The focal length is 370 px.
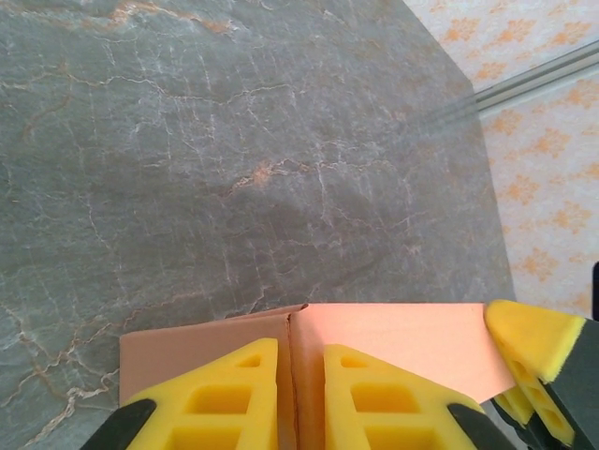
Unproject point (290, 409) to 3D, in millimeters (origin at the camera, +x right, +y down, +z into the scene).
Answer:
(-1, 41, 83)

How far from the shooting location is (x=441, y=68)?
22.97 inches

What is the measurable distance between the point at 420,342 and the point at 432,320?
16 mm

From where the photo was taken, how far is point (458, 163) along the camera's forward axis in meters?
0.539

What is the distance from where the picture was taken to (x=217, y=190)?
8.24 inches

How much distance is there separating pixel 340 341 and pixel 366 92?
325mm

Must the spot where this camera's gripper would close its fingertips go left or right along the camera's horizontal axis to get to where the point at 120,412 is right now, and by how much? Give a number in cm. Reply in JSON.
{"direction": "left", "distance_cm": 3.0}

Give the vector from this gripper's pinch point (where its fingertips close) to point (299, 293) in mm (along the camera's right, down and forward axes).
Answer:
(1, 9, 145)

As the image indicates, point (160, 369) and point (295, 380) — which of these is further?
point (160, 369)

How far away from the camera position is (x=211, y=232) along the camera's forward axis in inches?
7.89

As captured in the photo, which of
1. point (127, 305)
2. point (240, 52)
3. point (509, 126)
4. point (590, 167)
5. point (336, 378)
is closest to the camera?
point (336, 378)

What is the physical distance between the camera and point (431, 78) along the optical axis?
0.536 meters

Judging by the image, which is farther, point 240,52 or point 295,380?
point 240,52

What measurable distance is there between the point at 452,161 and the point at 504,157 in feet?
0.870

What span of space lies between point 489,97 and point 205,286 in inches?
29.57

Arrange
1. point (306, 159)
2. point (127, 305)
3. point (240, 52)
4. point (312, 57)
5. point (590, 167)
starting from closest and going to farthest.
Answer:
point (127, 305) < point (240, 52) < point (306, 159) < point (312, 57) < point (590, 167)

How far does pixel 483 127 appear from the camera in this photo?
0.750 metres

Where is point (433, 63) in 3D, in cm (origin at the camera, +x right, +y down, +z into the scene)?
(21.3, -24.9, 56.0)

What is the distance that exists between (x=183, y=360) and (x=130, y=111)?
0.412ft

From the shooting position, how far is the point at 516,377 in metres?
0.177

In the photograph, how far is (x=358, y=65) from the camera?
373 mm

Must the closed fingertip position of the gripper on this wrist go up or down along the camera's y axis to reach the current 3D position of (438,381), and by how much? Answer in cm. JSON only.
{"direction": "down", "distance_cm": 2.1}

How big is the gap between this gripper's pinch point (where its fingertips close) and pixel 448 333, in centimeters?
8.3

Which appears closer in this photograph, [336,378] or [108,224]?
[336,378]

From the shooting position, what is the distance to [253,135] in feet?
0.786

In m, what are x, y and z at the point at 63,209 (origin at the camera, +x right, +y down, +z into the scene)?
(-0.095, -0.007, 0.150)

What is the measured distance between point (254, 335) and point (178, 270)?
95 millimetres
